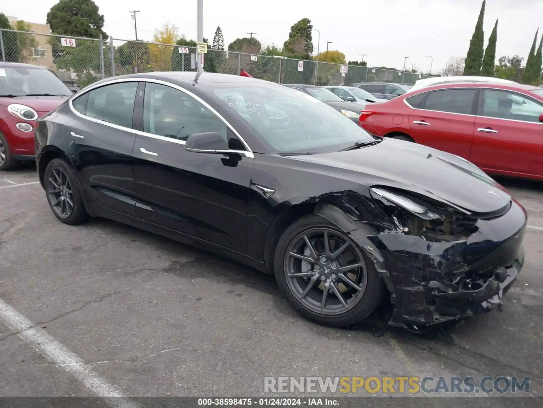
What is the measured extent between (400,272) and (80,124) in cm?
341

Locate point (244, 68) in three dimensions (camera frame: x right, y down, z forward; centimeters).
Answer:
(-122, -613, 2022)

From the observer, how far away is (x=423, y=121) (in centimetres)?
704

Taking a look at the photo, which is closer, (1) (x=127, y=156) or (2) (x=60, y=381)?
(2) (x=60, y=381)

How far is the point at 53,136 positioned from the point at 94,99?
61 centimetres

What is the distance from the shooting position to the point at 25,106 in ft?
22.4

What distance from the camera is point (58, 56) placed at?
17.5m

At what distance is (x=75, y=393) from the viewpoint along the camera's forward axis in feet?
7.54

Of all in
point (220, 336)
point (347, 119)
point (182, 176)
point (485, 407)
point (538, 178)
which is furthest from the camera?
point (538, 178)

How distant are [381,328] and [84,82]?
15.0 meters

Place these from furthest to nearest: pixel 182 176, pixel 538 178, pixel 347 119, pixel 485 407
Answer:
pixel 538 178 → pixel 347 119 → pixel 182 176 → pixel 485 407

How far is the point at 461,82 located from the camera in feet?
24.5

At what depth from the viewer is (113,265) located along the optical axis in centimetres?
382

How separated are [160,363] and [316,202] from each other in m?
1.32

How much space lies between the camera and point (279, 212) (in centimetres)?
297

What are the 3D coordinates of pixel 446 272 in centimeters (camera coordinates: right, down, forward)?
(97, 38, 249)

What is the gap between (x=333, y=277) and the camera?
2848 millimetres

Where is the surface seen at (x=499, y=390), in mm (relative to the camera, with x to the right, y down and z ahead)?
(1203, 986, 2365)

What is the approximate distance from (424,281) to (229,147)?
1616 mm

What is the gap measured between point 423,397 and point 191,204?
2104mm

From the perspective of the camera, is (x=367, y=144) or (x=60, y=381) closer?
(x=60, y=381)

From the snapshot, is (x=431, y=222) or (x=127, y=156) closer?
(x=431, y=222)

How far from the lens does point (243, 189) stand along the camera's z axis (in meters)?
3.16
